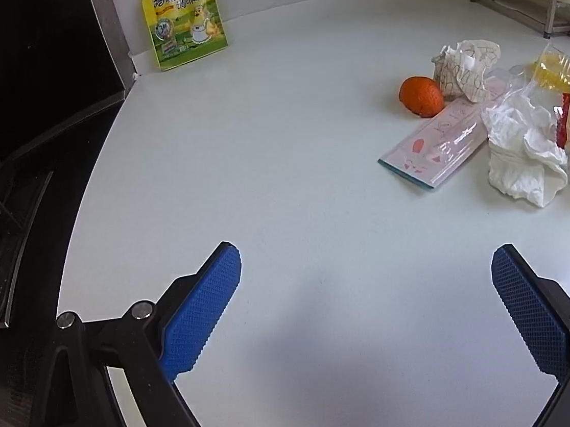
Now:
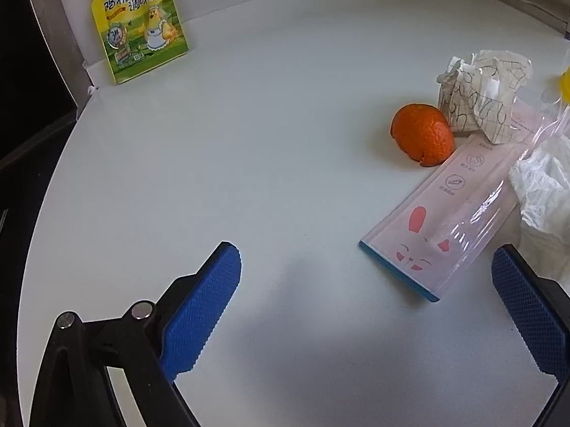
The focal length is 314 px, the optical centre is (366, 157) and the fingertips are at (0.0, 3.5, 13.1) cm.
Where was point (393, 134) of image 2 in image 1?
[400, 98]
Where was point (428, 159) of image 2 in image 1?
[425, 110]
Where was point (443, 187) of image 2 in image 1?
[436, 128]
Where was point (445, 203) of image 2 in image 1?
[437, 136]
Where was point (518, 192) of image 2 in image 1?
[486, 125]
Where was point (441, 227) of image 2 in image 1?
[434, 150]
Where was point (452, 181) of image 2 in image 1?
[442, 125]
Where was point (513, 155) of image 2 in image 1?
[485, 107]
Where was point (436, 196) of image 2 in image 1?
[431, 133]
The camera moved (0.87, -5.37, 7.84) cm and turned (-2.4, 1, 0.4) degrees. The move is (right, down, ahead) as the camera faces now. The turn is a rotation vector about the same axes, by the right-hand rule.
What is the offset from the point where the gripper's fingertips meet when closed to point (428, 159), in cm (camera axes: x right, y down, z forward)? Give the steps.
Same point in image 1: (425, 110)
Lens distortion: small
Corrected for the turn = (425, 110) rotated by (2.4, -1, -0.4) degrees = (419, 96)
Disparity in y = 96 - 159 = -63 px
Pixels from centre = 96 - 157 = -61 px
Depth = (focal length * move down - pixels from centre * move ahead) / disparity = (314 * (-5.37) - (-61) * 7.84) / (-63) = (-1686.18 - (-478.24)) / (-63) = -1207.94 / (-63) = 19.2 cm
Right of the camera = (x - centre x) * depth / focal length = (428 - 366) * 19.2 / 314 = 3.8 cm
Down from the camera = (y - centre y) * depth / focal length = (159 - 157) * 19.2 / 314 = 0.1 cm
From the fingertips = (right, down, depth) - fingertips = (3.8, 0.1, 19.2) - (0.0, 3.5, 13.1) = (3.8, -3.4, 6.1) cm
Between the fingers? no
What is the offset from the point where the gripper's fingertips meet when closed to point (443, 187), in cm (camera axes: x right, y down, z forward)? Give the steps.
Same point in image 1: (436, 128)
Lens distortion: small
Corrected for the turn = (436, 128) rotated by (2.4, -1, -0.4) degrees = (430, 114)
Disparity in y = 114 - 187 = -73 px
Pixels from centre = 114 - 157 = -43 px
Depth = (focal length * move down - pixels from centre * move ahead) / disparity = (314 * (-5.37) - (-43) * 7.84) / (-73) = (-1686.18 - (-337.12)) / (-73) = -1349.06 / (-73) = 18.5 cm
Right of the camera = (x - centre x) * depth / focal length = (443 - 366) * 18.5 / 314 = 4.5 cm
Down from the camera = (y - centre y) * depth / focal length = (187 - 157) * 18.5 / 314 = 1.8 cm
From the fingertips = (right, down, depth) - fingertips = (4.5, 1.8, 18.5) - (0.0, 3.5, 13.1) = (4.5, -1.7, 5.4) cm
Between the fingers? no
